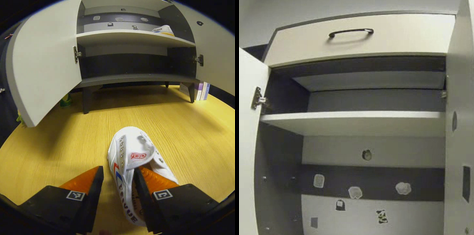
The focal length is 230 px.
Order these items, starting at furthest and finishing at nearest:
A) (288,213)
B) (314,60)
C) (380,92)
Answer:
1. (380,92)
2. (288,213)
3. (314,60)

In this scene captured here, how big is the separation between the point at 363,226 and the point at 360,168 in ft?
0.726

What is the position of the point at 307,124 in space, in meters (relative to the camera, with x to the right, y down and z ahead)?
(-0.139, 0.020, 0.638)

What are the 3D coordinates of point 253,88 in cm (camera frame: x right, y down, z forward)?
(-26.8, -9.2, 54.0)

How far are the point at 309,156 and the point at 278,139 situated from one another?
0.547ft

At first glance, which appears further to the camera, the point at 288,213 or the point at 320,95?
the point at 320,95

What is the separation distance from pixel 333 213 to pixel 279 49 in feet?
1.989

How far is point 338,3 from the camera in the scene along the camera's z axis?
1316 millimetres

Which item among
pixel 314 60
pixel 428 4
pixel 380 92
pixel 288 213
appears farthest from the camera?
pixel 428 4

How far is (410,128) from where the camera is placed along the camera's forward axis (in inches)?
23.44

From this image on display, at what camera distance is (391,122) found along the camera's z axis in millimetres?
546

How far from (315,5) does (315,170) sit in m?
1.197

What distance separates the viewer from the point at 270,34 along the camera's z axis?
4.313 feet

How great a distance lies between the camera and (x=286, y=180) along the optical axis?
69.5 cm

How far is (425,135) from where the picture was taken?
696 millimetres

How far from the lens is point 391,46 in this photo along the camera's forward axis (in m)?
0.516

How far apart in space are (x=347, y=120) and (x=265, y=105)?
238 millimetres

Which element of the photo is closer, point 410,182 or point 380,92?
point 410,182

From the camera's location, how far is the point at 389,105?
0.767m

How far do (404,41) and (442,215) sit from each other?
23.61 inches

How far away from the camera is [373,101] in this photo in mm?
785

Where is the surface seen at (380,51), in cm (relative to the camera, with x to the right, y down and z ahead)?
(4.8, -17.6, 51.8)

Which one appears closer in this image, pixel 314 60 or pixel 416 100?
pixel 314 60
